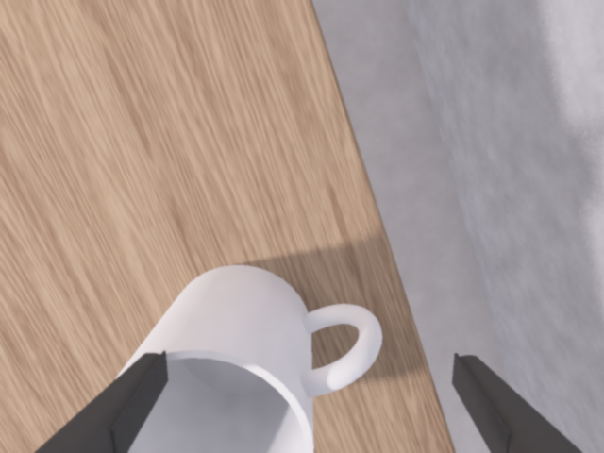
I'm aiming for the mug: left or right from here? Answer: It's left for the mug.
State the distance between the gripper fingertips and the spot at <38, 381>. Report lengths in centimeters. Answer: My estimate: 20.3 cm.
Give the end-effector-frame move to the spot at <143, 29>, all three parts. Report lengths in centimeters. Answer: You'd move 8.4 cm to the left, 13.1 cm up and 9.4 cm forward.
Camera-to-mug range (centimeters)? Answer: Close to 16.4 cm.
How far does the spot at <239, 297> sit to either side of the jaws (centimeters)? Answer: Should be 3.3 cm to the left.
